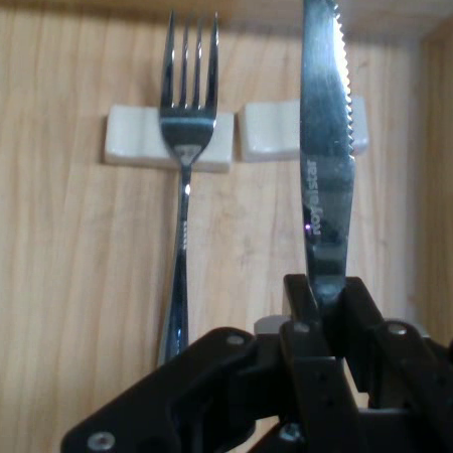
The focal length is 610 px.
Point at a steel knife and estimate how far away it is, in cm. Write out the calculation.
Pixel: (324, 141)
Endpoints: (300, 144), (352, 144)
Size in pixels = 352 - 300 = 52 px
True size ~ 1.5 cm
Distance from the camera = focal length * true size / size in pixels = 610 * 1.5 / 52 = 17.6 cm
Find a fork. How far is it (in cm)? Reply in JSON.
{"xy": [183, 161], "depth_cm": 34.6}
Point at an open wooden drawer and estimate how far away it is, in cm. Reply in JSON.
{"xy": [11, 231], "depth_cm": 35.0}
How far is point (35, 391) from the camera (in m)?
0.334
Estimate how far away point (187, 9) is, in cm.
37.5
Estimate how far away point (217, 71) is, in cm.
35.4
